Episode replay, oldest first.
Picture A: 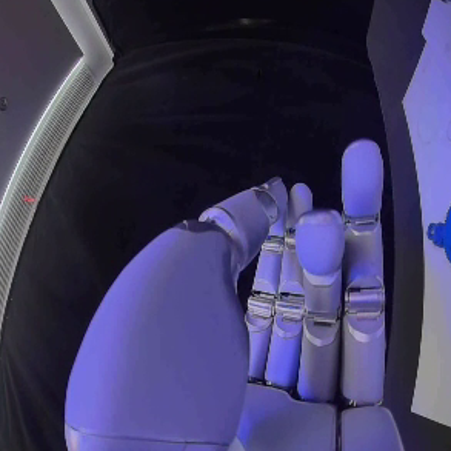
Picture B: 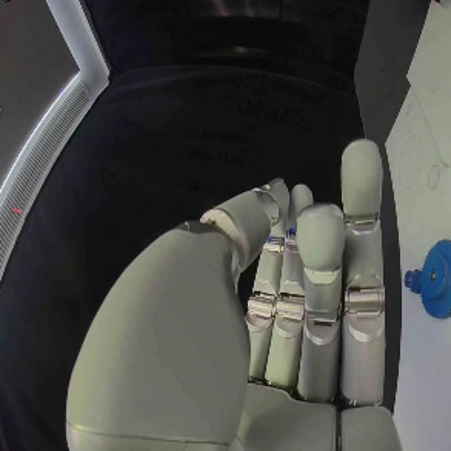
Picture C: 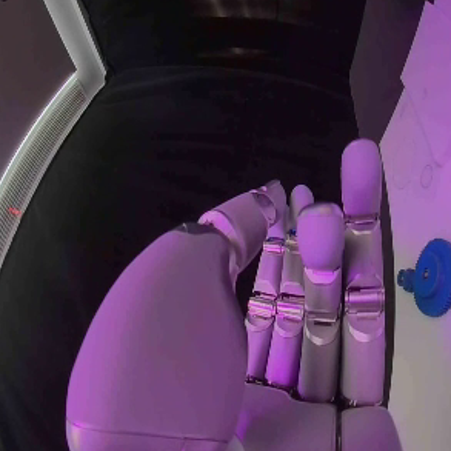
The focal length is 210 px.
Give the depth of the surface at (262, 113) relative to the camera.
86.1 centimeters
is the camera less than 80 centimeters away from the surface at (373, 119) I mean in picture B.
yes
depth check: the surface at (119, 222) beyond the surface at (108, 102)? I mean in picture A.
no
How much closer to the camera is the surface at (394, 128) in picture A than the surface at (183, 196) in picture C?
48.2 centimeters
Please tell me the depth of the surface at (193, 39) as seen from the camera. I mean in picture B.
103.9 centimeters
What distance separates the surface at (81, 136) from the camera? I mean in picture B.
113.1 centimeters
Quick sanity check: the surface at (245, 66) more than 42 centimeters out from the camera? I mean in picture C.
yes
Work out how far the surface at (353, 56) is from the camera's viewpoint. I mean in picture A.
77.2 centimeters
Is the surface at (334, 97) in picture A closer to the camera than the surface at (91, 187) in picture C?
yes
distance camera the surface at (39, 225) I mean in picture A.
91.5 centimeters
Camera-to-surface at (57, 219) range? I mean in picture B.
87.3 centimeters
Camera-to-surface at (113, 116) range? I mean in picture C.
109.2 centimeters
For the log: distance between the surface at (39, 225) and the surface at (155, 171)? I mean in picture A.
78.9 centimeters
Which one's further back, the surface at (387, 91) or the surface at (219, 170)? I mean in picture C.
the surface at (219, 170)
